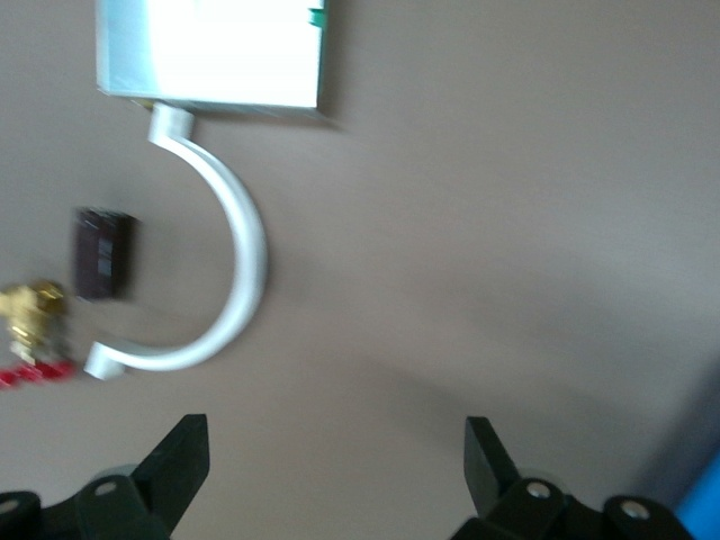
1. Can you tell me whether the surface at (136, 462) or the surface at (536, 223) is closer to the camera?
the surface at (536, 223)
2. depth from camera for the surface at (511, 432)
approx. 30.6 centimeters
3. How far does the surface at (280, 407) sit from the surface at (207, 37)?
approx. 24.8 centimeters
